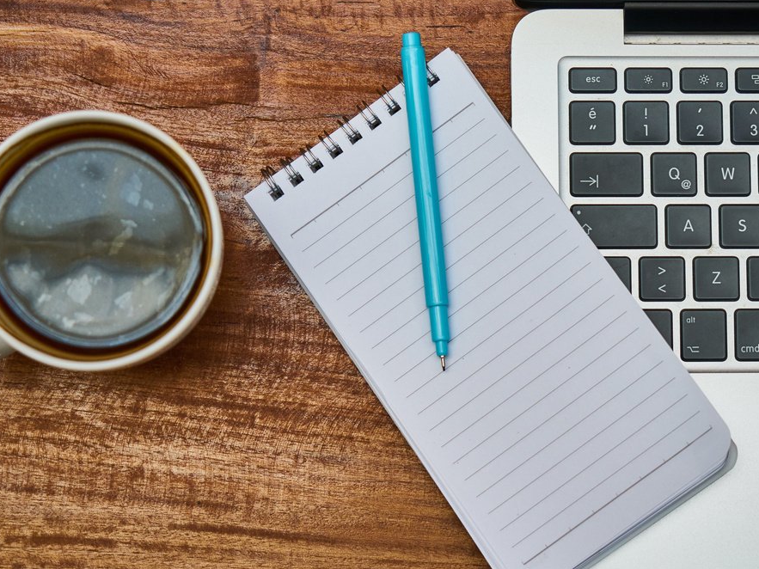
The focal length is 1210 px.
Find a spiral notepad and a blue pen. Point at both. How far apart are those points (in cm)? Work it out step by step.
Spiral notepad: at (519, 335), depth ≈ 43.3 cm
Blue pen: at (425, 191), depth ≈ 42.8 cm
Offset in the image plane ≈ 6.1 cm
Depth offset = 43.3 - 42.8 = 0.5 cm
Total distance = √(offset in the image plane² + depth offset²) = √(6.1² + 0.5²) = 6.1 cm
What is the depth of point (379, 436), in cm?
44.6
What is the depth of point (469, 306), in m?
0.433
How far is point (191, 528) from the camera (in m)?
0.445
